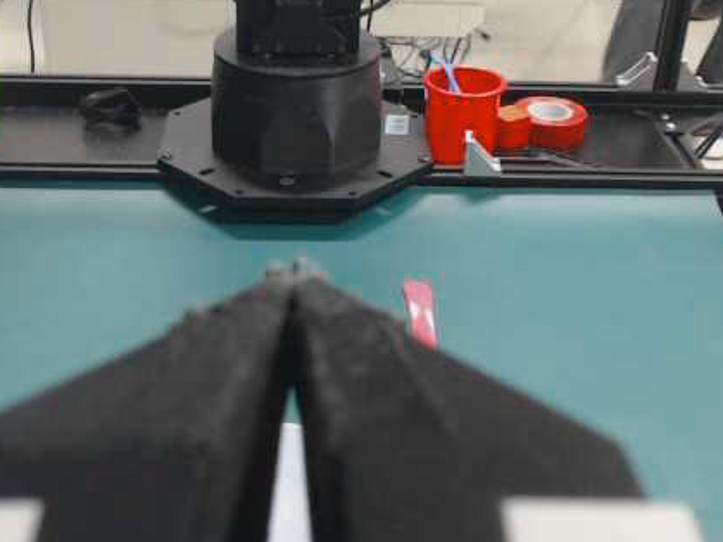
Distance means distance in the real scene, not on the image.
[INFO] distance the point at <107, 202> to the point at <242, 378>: 26.7 in
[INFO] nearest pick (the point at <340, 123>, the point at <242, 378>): The point at <242, 378>
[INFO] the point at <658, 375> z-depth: 24.3 in
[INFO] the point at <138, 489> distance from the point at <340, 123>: 26.7 in
